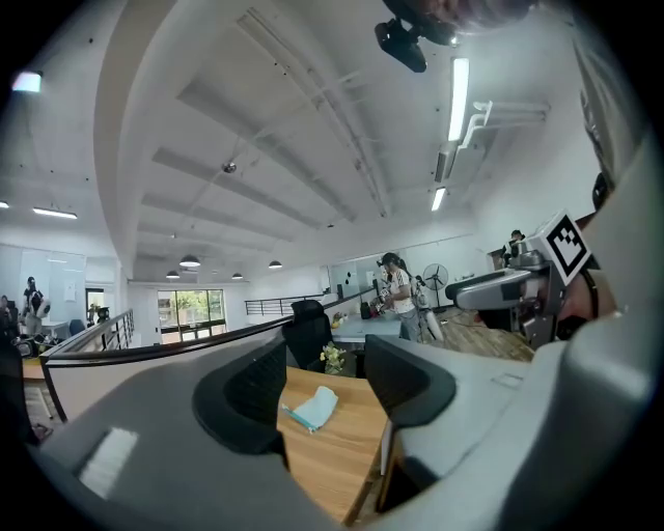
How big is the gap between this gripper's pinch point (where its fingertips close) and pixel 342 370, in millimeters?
1246

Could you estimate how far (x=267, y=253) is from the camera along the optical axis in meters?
7.238

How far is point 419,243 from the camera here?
492.5 cm

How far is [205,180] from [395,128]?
3.751 meters

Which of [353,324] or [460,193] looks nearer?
[353,324]

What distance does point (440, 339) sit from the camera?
144.4cm

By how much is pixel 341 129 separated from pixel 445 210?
4.805 m

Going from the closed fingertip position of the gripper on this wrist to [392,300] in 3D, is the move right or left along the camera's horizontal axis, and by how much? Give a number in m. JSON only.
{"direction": "right", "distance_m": 0.721}

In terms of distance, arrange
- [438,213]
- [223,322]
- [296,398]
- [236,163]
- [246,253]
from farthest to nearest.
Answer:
[246,253], [223,322], [438,213], [236,163], [296,398]

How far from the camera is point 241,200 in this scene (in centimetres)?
373.5

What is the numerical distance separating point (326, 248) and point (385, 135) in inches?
182.43

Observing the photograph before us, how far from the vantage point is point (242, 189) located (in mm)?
3321

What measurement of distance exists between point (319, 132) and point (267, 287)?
6.055 meters

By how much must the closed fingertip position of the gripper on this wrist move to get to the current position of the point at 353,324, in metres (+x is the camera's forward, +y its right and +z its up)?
(1.730, 0.299, -0.705)

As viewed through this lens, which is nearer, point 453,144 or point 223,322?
point 453,144

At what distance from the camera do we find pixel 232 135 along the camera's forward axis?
74.61 inches

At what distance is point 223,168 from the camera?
1.657 meters

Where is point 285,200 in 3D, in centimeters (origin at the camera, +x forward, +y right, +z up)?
(431.6, -124.2, 181.8)

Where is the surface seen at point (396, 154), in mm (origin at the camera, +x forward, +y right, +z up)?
(2607, 1366, 2174)

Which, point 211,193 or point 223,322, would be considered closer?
point 211,193

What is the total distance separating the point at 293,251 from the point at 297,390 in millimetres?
6499

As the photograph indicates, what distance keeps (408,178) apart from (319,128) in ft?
8.345

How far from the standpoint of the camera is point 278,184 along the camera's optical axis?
11.492 ft

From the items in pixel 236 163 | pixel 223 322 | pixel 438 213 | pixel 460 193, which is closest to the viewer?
pixel 236 163

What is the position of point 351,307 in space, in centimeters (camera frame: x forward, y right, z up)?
(246.8, 37.0, -72.9)

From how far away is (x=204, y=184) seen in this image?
275.1 centimetres

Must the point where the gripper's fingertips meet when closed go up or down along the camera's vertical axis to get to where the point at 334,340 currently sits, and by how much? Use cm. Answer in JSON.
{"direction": "down", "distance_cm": 73.6}
